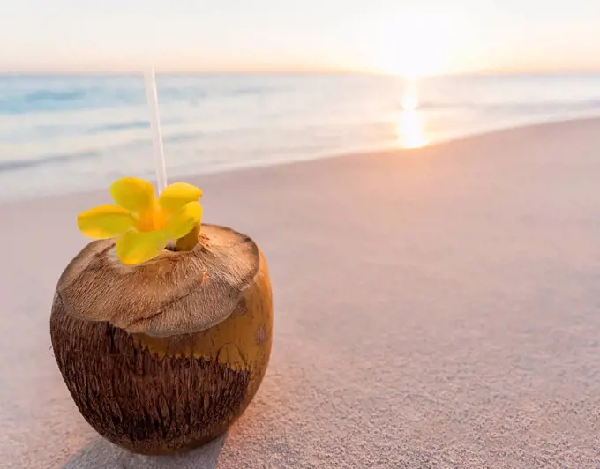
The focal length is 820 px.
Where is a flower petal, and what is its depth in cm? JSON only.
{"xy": [105, 221], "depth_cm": 53.6}
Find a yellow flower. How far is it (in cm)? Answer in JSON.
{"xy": [143, 218], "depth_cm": 54.3}
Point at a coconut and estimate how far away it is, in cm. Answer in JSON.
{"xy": [165, 339], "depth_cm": 51.7}
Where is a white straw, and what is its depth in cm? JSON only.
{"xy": [155, 130], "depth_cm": 60.7}
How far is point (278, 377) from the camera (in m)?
0.683
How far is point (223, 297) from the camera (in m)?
0.535
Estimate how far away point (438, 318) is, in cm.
77.7
